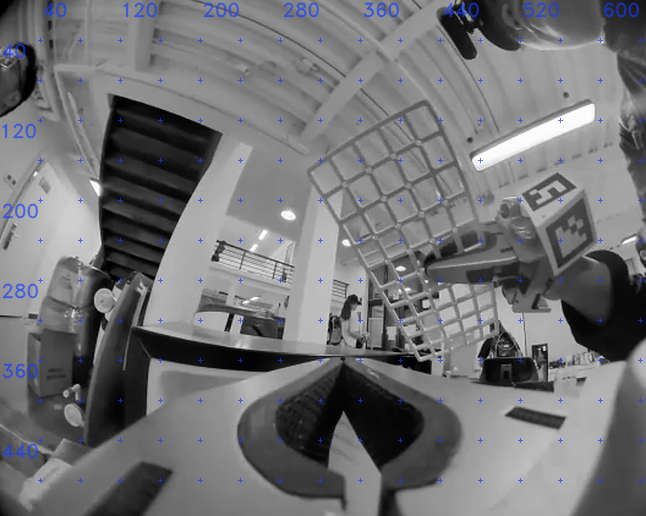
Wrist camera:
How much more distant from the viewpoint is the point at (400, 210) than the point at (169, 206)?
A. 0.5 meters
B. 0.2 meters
A
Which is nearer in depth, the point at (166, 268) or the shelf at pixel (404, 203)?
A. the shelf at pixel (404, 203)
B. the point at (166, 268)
B
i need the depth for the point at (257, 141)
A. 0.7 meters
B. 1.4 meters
B
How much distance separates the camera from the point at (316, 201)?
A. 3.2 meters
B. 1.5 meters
B
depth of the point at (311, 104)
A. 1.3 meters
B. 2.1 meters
A
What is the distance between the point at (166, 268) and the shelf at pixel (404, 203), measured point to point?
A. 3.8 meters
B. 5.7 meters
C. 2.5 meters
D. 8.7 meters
C
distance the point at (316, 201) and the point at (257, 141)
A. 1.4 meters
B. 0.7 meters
B
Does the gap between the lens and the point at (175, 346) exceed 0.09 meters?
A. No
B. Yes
B
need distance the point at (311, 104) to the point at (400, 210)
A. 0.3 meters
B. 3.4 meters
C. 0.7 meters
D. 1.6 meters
D
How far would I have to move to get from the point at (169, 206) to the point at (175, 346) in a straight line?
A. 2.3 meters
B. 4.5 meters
A
